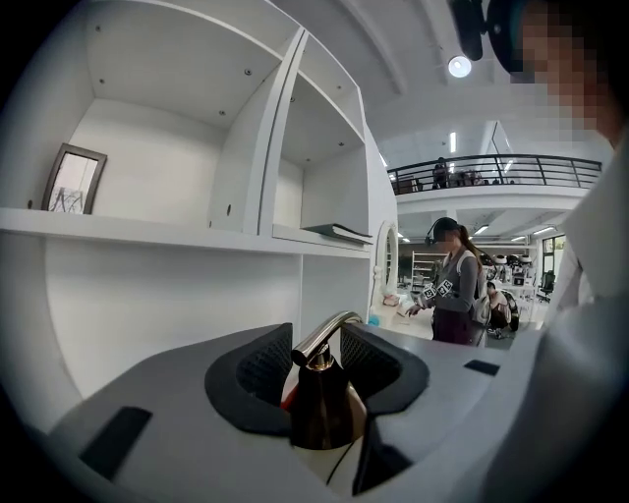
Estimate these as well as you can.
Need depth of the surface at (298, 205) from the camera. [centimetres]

Depth: 49.9 cm.

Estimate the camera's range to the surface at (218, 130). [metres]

The surface at (218, 130) sits about 0.277 m away.

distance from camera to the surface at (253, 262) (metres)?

0.393 m, roughly.

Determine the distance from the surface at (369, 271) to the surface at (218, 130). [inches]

I get 21.0 in.

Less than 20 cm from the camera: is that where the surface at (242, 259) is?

Nope

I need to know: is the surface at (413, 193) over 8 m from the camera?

Nope

